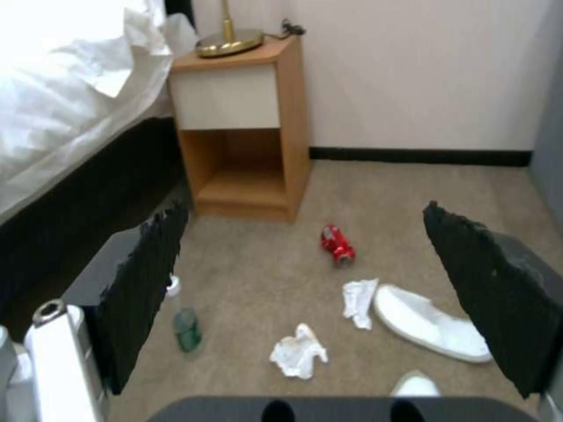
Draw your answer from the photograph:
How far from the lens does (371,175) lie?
3.835 ft

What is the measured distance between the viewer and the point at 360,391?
606 millimetres

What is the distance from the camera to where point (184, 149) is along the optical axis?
3.346 ft

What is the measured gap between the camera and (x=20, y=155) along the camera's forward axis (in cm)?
57.8

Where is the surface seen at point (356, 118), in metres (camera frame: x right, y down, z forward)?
(0.312, -0.289, 1.185)

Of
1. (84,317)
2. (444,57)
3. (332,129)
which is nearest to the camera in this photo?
(84,317)

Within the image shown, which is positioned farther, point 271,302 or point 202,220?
point 202,220

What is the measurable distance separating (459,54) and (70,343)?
1219 mm

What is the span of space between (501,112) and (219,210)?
3.528ft

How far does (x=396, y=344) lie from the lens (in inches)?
26.20

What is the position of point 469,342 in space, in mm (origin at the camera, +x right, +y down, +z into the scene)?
(413, 217, 621)

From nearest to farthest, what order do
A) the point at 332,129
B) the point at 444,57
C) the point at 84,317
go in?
the point at 84,317, the point at 444,57, the point at 332,129

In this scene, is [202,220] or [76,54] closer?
[76,54]

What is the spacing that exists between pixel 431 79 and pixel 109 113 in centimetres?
106.4

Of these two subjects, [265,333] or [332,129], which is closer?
[265,333]

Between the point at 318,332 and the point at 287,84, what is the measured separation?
562mm

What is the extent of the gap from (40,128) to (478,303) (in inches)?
31.65

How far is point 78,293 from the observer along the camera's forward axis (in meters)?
0.075

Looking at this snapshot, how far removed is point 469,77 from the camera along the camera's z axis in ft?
3.301

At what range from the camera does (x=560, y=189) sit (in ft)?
2.790

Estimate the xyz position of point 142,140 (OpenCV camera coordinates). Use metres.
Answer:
(-0.475, -0.180, 0.969)

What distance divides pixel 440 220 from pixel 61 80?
32.72 inches

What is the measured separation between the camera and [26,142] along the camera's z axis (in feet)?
1.932
